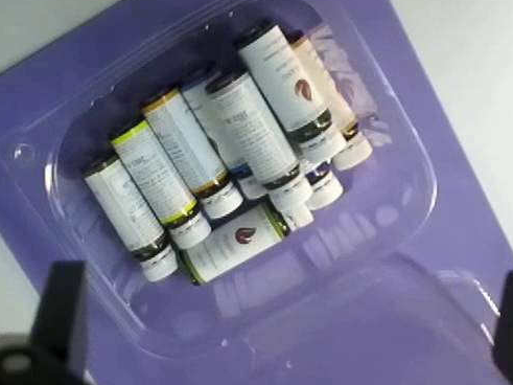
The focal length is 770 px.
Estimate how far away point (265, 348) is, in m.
0.469
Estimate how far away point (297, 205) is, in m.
0.423
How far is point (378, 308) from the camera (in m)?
0.458
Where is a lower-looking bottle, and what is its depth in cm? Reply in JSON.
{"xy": [238, 240], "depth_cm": 42.9}
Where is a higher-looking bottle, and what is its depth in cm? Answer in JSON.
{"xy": [354, 153], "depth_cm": 41.5}
